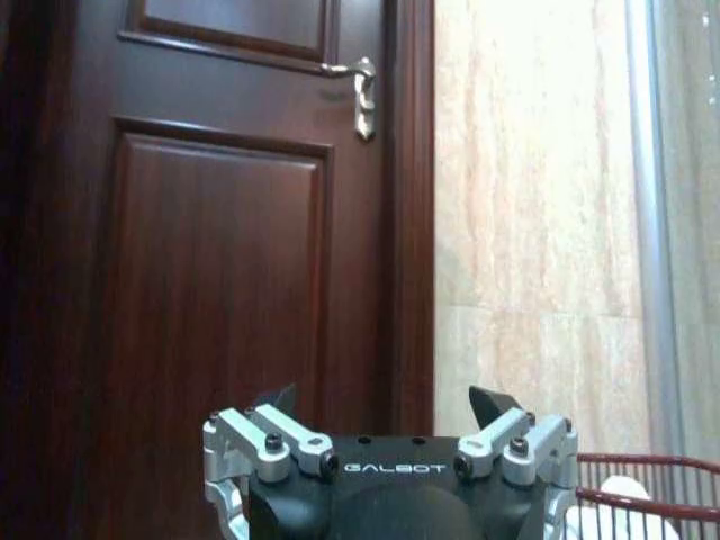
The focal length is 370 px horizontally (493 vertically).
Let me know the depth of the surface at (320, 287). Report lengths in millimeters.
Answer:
About 778mm
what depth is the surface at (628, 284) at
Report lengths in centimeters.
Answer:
About 80.4cm
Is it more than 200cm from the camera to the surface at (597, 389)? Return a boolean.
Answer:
False
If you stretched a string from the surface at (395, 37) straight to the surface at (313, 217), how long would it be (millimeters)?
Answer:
About 361mm
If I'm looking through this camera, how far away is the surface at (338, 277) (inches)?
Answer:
About 31.0in
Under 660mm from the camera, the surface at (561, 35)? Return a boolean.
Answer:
False
